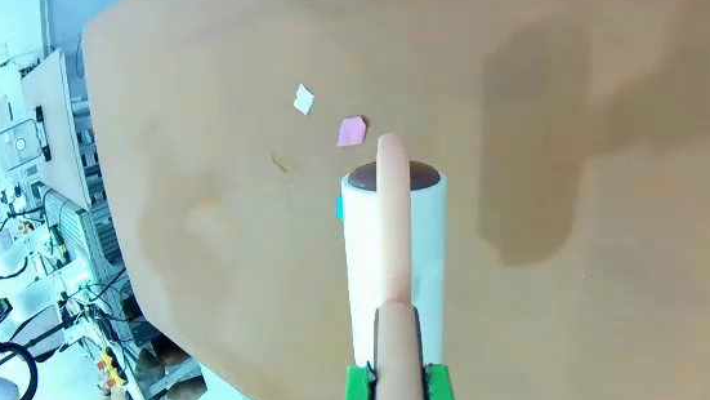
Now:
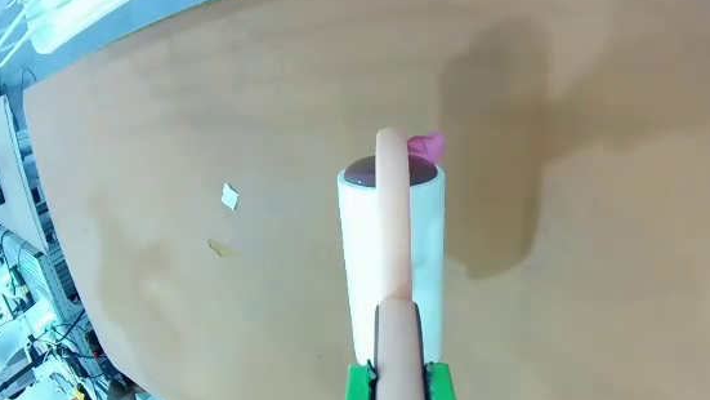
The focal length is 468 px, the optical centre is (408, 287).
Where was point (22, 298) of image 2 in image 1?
[59, 258]
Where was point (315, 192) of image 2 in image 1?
[406, 86]
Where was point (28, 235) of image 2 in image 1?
[72, 192]
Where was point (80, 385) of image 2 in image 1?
[109, 348]
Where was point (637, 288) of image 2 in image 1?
out of view
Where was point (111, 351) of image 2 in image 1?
[146, 305]
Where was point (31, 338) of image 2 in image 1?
[64, 295]
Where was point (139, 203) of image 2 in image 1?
[198, 122]
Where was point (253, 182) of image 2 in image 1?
[334, 81]
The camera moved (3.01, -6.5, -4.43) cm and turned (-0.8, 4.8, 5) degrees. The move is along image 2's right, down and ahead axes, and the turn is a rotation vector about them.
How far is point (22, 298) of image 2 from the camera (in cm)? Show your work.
Match in image 1: (59, 258)
Lens distortion: too large to triangulate
Estimated depth ≈ 179.7 cm
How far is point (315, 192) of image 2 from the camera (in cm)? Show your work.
Match in image 1: (406, 86)
Lens distortion: too large to triangulate
Estimated depth ≈ 32.5 cm
